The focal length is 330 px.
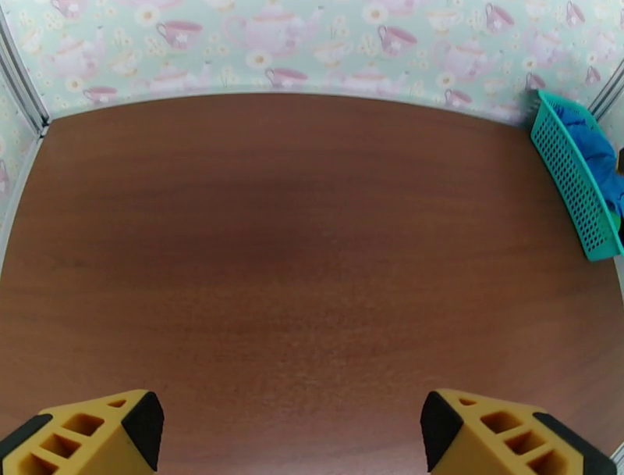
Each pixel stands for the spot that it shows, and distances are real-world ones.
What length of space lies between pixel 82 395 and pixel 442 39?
0.68 m

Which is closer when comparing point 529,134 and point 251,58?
point 251,58

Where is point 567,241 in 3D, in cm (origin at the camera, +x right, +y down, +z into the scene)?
(46.3, -0.9, 41.3)

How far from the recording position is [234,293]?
33.0 centimetres

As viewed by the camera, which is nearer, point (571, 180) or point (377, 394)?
point (377, 394)

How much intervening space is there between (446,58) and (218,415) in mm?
584

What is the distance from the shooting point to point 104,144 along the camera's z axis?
39.1 cm

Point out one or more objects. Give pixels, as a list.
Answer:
- basket (577, 187)

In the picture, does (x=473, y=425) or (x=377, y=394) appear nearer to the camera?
(x=473, y=425)

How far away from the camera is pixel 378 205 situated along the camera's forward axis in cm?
39.1

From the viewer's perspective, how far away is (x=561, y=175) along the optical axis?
0.44 metres

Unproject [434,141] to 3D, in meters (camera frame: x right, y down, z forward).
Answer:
(0.206, -0.160, 0.450)

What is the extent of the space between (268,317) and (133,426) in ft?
0.84

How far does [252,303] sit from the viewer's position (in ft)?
1.08

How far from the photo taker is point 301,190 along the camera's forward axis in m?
0.39

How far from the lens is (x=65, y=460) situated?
0.04 meters

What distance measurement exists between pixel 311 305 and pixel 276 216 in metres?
0.11

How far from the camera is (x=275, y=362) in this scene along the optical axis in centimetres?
30.6
